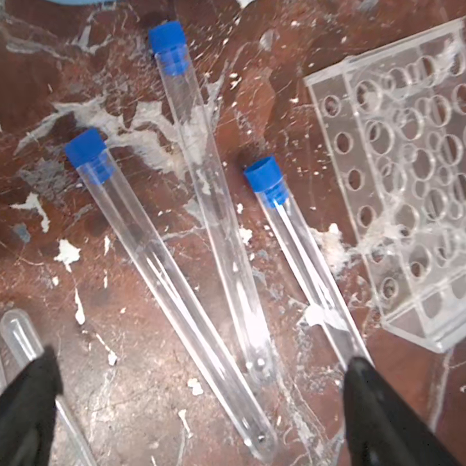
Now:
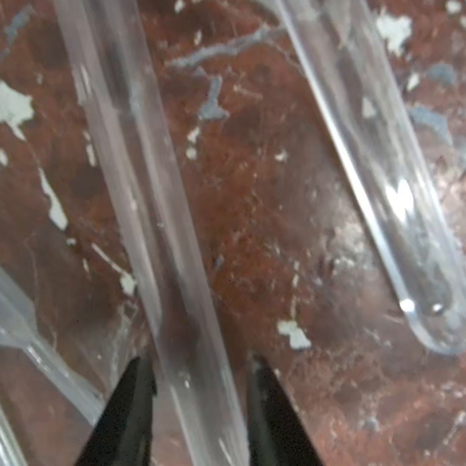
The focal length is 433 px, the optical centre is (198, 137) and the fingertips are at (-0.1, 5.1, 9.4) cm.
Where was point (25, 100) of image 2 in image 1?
[76, 250]
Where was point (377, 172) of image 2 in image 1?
[238, 297]
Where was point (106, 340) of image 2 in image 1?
[93, 395]
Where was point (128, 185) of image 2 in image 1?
[122, 299]
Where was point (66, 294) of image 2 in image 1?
[75, 365]
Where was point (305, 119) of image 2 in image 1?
[208, 270]
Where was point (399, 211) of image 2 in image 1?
[246, 317]
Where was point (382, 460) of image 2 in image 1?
[233, 464]
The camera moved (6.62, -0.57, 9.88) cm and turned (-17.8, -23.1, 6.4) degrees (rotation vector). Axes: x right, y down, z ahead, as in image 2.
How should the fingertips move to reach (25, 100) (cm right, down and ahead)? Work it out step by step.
Match in image 1: (76, 250)
Lens distortion: small
Corrected for the turn = (76, 250) rotated by (17.8, 23.1, -6.4) degrees = (261, 113)
Disparity in x = 261 - 25 = 236 px
Pixels from centre = 261 - 198 = 63 px
Depth = (focal length × move right - pixels from centre × move ahead) / disparity = (433 × 6.62 - 63 × 9.88) / 236 = (2866.46 - 622.44) / 236 = 2244.02 / 236 = 9.5 cm
Right of the camera = (x - centre x) × depth / focal length = (25 - 198) × 9.5 / 433 = -3.8 cm
Down from the camera = (y - centre y) × depth / focal length = (100 - 137) × 9.5 / 433 = -0.8 cm
From the fingertips = (right, down, depth) - fingertips = (-3.8, -0.8, 9.5) - (-0.1, 5.1, 9.4) = (-3.7, -5.9, 0.1) cm
Is that point where the fingertips would close? no
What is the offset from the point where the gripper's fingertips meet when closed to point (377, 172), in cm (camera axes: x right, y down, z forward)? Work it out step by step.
Match in image 1: (238, 297)
Lens distortion: small
Corrected for the turn = (238, 297) rotated by (17.8, 23.1, -6.4) degrees = (436, 149)
Disparity in x = 436 - 377 = 59 px
Pixels from centre = 436 - 198 = 238 px
Depth = (focal length × move right - pixels from centre × move ahead) / disparity = (433 × 6.62 - 238 × 9.88) / 59 = (2866.46 - 2351.44) / 59 = 515.02 / 59 = 8.7 cm
Right of the camera = (x - centre x) × depth / focal length = (377 - 198) × 8.7 / 433 = 3.6 cm
Down from the camera = (y - centre y) × depth / focal length = (172 - 137) × 8.7 / 433 = 0.7 cm
From the fingertips = (right, down, depth) - fingertips = (3.6, 0.7, 8.7) - (-0.1, 5.1, 9.4) = (3.7, -4.4, -0.7) cm
Is that point where the fingertips would close? no
